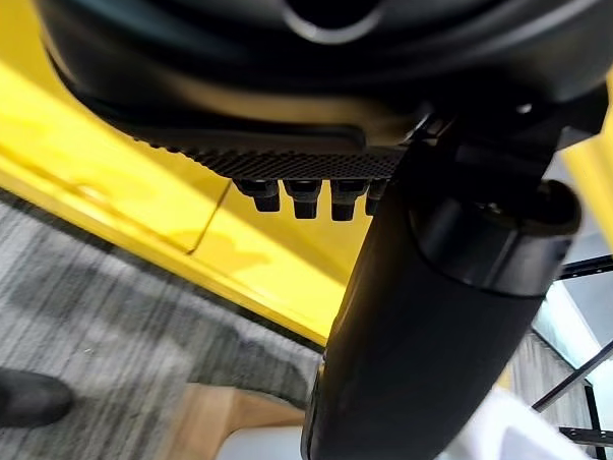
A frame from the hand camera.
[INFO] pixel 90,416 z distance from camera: 41 cm
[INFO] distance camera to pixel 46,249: 44 cm
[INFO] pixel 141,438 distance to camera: 43 cm
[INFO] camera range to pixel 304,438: 10 cm
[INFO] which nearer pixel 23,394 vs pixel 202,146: pixel 202,146
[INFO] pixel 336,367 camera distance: 8 cm
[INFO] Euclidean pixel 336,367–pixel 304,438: 4 cm
